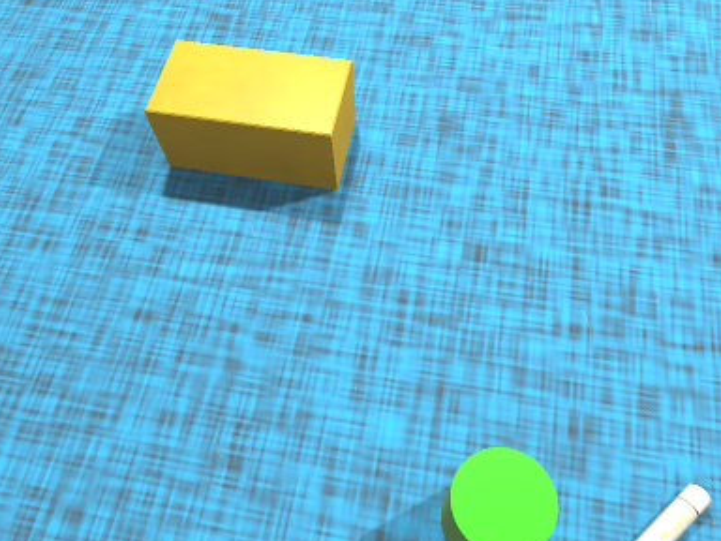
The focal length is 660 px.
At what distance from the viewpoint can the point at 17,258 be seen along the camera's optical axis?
0.343 metres

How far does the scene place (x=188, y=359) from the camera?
31.3 cm

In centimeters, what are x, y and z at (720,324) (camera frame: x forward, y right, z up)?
(31.2, 16.8, -2.5)

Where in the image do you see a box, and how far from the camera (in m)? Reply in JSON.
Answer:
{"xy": [254, 113], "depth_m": 0.324}

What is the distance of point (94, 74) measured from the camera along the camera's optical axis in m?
0.403

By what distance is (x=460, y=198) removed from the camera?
0.350 metres

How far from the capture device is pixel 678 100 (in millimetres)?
376

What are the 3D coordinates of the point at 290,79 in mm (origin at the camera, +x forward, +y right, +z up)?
(333, -35, 95)

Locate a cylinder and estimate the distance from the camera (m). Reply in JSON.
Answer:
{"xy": [498, 508], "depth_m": 0.232}

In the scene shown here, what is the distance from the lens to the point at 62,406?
0.997 ft

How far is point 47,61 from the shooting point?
40.9 centimetres

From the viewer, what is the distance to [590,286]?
0.323 m
